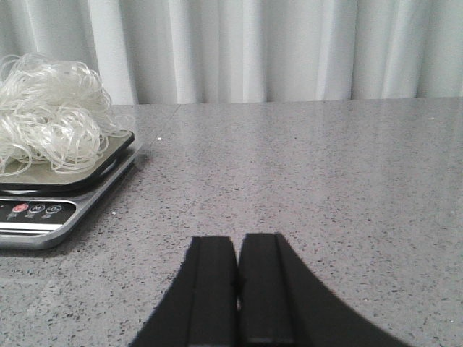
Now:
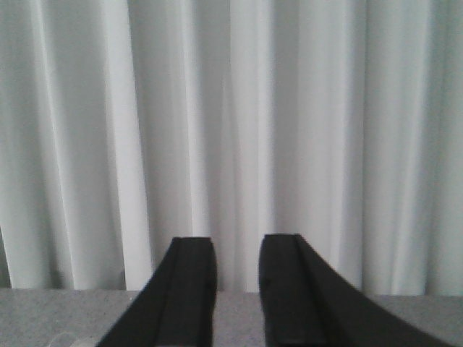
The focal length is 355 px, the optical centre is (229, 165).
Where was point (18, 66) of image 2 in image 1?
out of view
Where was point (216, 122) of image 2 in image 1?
out of view
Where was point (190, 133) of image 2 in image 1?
out of view
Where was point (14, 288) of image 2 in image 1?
out of view
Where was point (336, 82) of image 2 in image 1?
out of view
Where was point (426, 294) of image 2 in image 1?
[418, 95]
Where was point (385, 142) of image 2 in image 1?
out of view
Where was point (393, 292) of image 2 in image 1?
[384, 95]
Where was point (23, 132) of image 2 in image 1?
out of view
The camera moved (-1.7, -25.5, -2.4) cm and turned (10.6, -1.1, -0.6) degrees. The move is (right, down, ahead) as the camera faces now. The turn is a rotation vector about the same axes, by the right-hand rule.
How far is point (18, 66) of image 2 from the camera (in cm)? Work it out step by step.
Match in image 1: out of view, so can't triangulate
Estimated depth ≈ 69.3 cm
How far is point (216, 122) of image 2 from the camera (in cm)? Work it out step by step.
Match in image 1: out of view, so can't triangulate
Estimated depth ≈ 67.1 cm
